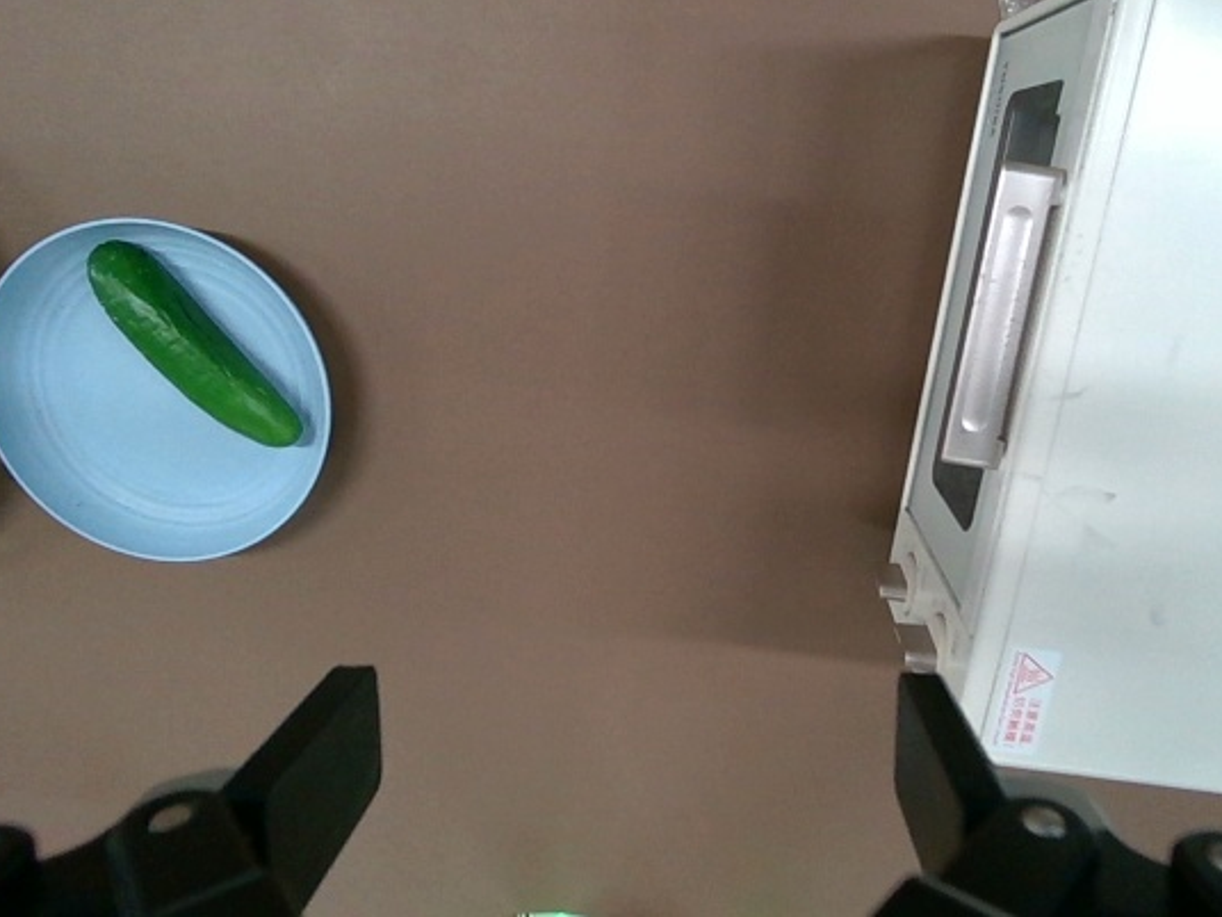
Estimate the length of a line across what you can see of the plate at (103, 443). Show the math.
Real span: about 22.4 cm
Opposite edges: (152, 222), (152, 557)
Span in the image = 557 - 222 = 335 px
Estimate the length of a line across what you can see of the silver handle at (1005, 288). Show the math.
Real span: about 13.1 cm
Opposite edges: (966, 464), (1033, 166)
Span in the image = sqrt((1033 - 966)^2 + (464 - 166)^2) = 305 px
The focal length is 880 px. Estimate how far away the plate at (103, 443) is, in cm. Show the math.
Distance = focal length * real span / span in the image = 880 * 22.4 / 335 = 58.8 cm
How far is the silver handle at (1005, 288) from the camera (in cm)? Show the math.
Distance = focal length * real span / span in the image = 880 * 13.1 / 305 = 37.8 cm
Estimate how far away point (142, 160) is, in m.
0.547
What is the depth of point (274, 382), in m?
0.569
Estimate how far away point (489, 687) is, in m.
0.632
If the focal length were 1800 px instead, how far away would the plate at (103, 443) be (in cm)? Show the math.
Distance = focal length * real span / span in the image = 1800 * 22.4 / 335 = 120.4 cm
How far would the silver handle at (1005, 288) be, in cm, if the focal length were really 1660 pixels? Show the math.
Distance = focal length * real span / span in the image = 1660 * 13.1 / 305 = 71.3 cm
